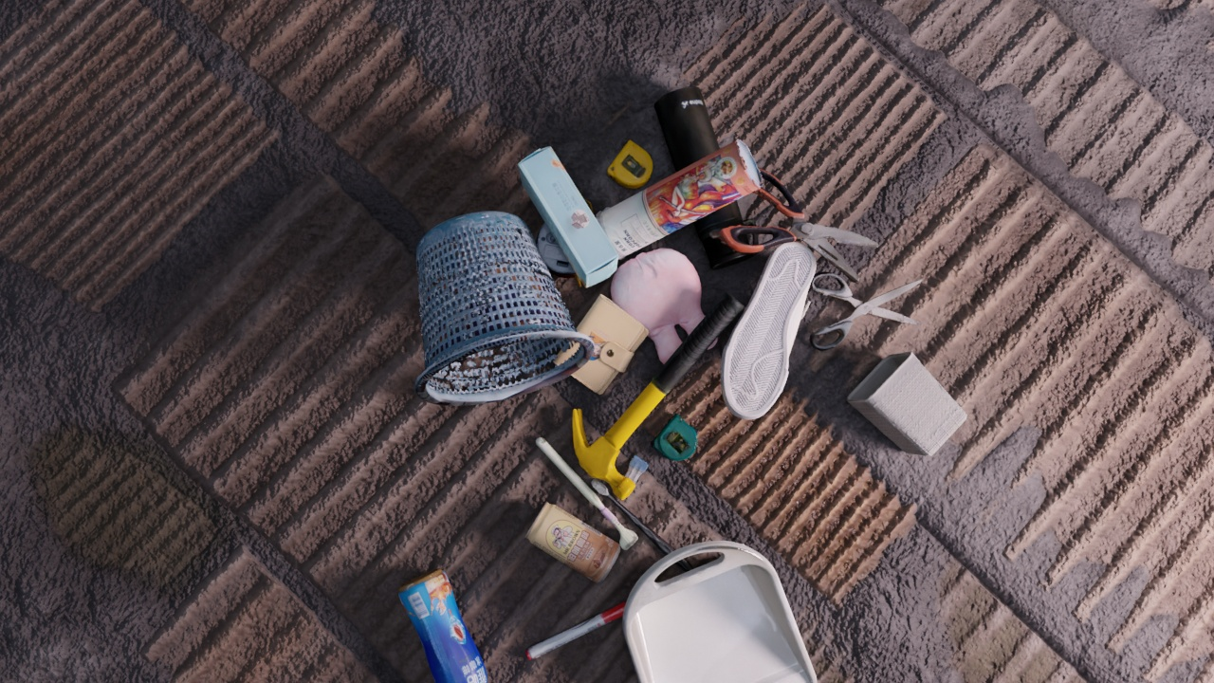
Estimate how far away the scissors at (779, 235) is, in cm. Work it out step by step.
Opposite edges: (761, 171), (876, 246)
Actual size across the line of sight ≈ 18.0 cm
Size in the image = √((876 − 761)² + (246 − 171)²) = 137 px
Focal length ≈ 870 px
Distance from the camera = focal length × actual size / size in the image = 870 × 18.0 / 137 = 114.3 cm
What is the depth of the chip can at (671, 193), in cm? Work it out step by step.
Opposite edges: (609, 238), (754, 160)
Actual size across the line of sight ≈ 21.6 cm
Size in the image = √((754 − 609)² + (238 − 160)²) = 165 px
Distance from the camera = focal length × actual size / size in the image = 870 × 21.6 / 165 = 113.9 cm
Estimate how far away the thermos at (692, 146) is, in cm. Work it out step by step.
Opposite edges: (674, 90), (732, 264)
Actual size across the line of sight ≈ 25.2 cm
Size in the image = √((732 − 674)² + (264 − 90)²) = 183 px
Distance from the camera = focal length × actual size / size in the image = 870 × 25.2 / 183 = 119.8 cm
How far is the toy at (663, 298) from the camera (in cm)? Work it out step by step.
Opposite edges: (633, 257), (691, 332)
Actual size across the line of sight ≈ 12.9 cm
Size in the image = √((691 − 633)² + (332 − 257)²) = 95 px
Distance from the camera = focal length × actual size / size in the image = 870 × 12.9 / 95 = 118.1 cm
